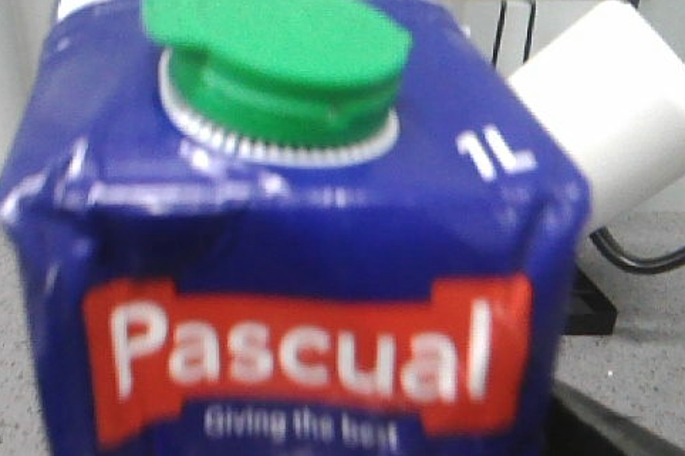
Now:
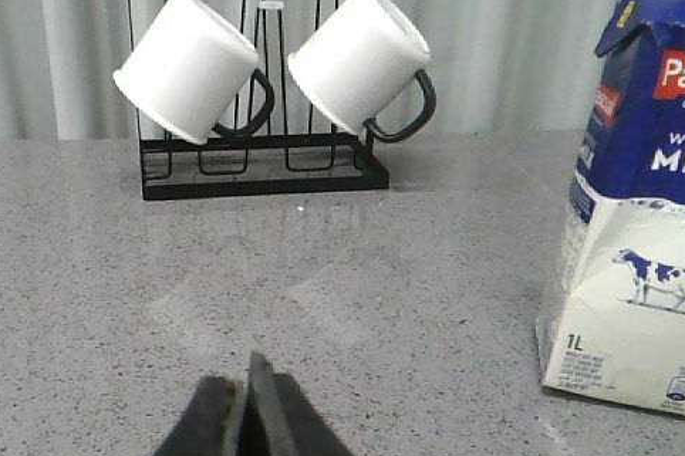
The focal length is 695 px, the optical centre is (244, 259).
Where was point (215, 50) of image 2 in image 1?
hidden
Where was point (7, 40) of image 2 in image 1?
[23, 63]
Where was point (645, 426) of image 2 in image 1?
out of view
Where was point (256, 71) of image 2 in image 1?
hidden
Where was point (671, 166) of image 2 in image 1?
out of view
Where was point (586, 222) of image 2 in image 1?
out of view
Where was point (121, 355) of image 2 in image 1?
out of view
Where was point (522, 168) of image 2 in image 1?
out of view
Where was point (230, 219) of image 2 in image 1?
hidden
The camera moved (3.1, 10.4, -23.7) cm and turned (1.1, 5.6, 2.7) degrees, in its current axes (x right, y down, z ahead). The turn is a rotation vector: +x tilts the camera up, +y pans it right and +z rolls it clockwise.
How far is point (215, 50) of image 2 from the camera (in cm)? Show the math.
Match in image 1: hidden, so can't triangulate
Depth ≈ 53.0 cm
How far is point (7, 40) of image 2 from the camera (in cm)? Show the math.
Match in image 1: (23, 63)
Lens distortion: small
Without the rotation = (23, 63) rotated by (-1.1, -5.6, -2.7) degrees = (-62, 83)
Parallax in x = -62 − 7 = -69 px
Pixels from centre = -62 − 244 = -306 px
Depth = (focal length × move right − pixels from centre × move ahead) ÷ parallax = (695 × 3.1 − (-306) × (-23.7)) ÷ (-69) = (2154.5 − 7252.2) ÷ (-69) = -5097.7 ÷ (-69) = 73.9 cm
